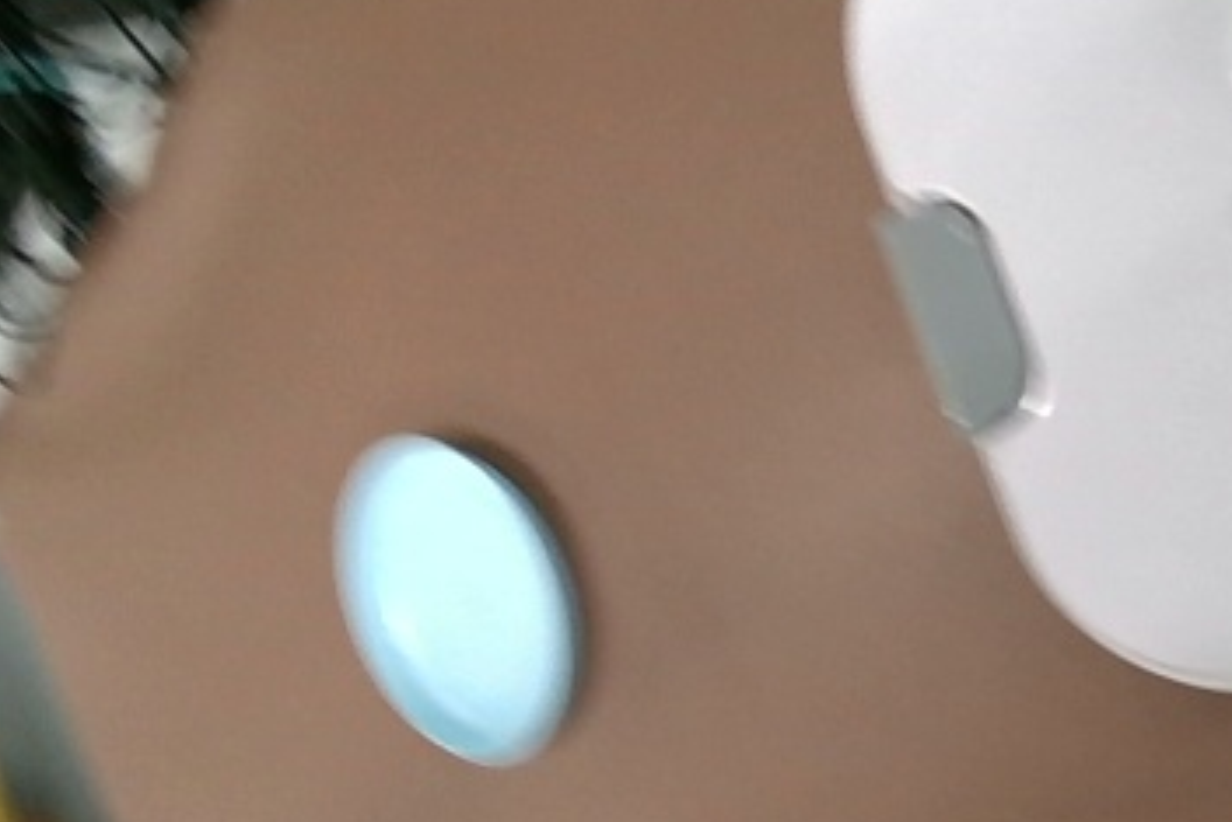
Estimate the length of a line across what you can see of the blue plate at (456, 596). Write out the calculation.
Real span ≈ 19.1 cm
Edges: (405, 438), (513, 764)
Apparent span = √((513 − 405)² + (764 − 438)²) = 343 px
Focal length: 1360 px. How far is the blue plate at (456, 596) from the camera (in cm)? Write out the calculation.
Distance from the camera = focal length × real span ÷ apparent span = 1360 × 19.1 ÷ 343 = 75.7 cm
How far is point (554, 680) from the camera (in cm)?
72.5
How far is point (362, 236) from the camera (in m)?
0.757
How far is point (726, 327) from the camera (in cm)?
61.1
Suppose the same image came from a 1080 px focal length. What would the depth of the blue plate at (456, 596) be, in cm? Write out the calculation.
Distance from the camera = focal length × real span ÷ apparent span = 1080 × 19.1 ÷ 343 = 60.1 cm
